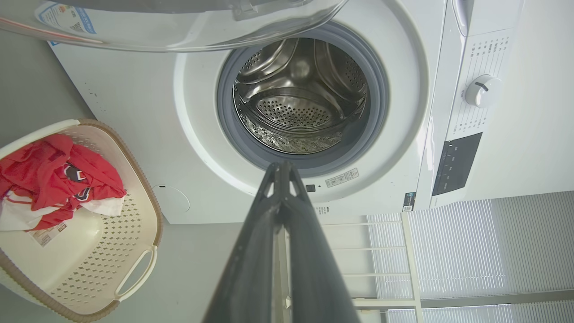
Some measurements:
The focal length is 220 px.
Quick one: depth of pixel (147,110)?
46.1 cm
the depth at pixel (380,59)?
38.3 cm
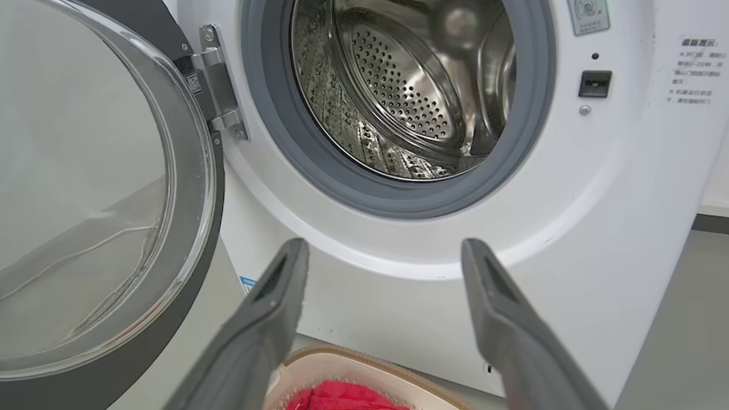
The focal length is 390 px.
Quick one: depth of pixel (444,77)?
75.5 cm
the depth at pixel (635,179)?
32.7 cm
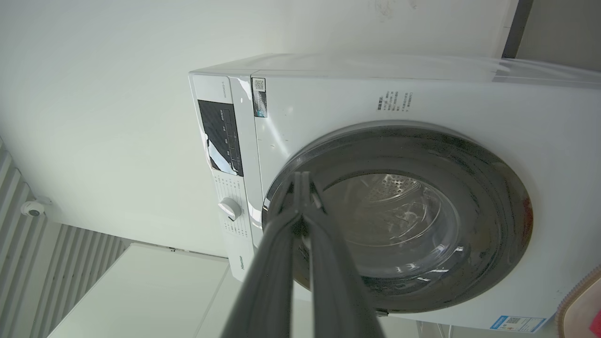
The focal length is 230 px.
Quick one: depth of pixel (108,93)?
113.3 cm
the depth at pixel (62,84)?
115.5 cm
